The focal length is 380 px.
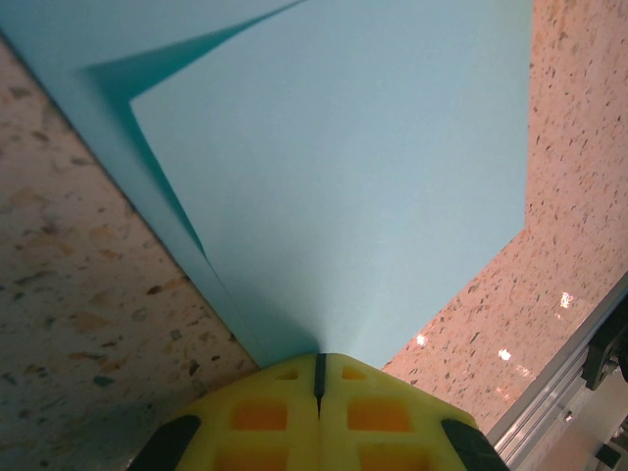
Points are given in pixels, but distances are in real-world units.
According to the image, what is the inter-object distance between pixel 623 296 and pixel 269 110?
33.6 cm

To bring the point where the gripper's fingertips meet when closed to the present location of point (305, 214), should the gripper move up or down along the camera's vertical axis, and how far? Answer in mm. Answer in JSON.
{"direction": "up", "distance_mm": 38}

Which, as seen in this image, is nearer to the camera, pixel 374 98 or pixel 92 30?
pixel 92 30

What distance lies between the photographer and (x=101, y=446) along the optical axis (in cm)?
6.7

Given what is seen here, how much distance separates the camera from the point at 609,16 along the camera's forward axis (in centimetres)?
11.4

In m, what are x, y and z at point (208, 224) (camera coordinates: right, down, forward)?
(-0.017, -0.002, 0.063)

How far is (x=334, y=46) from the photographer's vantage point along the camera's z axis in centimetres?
6.4

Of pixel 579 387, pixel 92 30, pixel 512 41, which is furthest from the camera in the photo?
pixel 579 387

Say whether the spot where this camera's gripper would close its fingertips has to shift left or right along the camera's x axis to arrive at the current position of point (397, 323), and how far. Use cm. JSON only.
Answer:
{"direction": "right", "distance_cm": 2.3}

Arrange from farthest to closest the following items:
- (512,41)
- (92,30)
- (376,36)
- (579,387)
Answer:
1. (579,387)
2. (512,41)
3. (376,36)
4. (92,30)

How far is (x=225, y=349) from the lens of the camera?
7.5 centimetres

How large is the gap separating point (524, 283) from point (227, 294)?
0.440 feet

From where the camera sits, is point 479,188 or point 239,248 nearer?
point 239,248

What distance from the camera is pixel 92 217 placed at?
0.171ft

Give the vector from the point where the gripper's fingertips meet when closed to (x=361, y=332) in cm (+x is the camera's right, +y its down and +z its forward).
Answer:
(1.1, -0.9, 0.7)

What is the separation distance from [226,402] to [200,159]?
1.67 inches

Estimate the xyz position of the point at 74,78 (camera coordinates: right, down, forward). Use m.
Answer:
(-0.029, -0.019, 0.045)

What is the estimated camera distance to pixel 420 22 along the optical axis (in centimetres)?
7.3

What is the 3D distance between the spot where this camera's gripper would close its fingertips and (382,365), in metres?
0.028

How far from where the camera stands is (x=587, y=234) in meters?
0.180

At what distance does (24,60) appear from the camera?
4.2 centimetres

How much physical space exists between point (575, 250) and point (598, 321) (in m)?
0.128

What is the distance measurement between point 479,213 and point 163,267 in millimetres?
90

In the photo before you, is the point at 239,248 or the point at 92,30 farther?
the point at 239,248

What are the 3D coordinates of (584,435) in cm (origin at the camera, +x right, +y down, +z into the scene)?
(32.3, 23.9, 45.2)

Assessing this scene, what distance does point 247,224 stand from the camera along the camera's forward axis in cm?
6.7

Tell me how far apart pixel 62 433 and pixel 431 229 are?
8.9cm
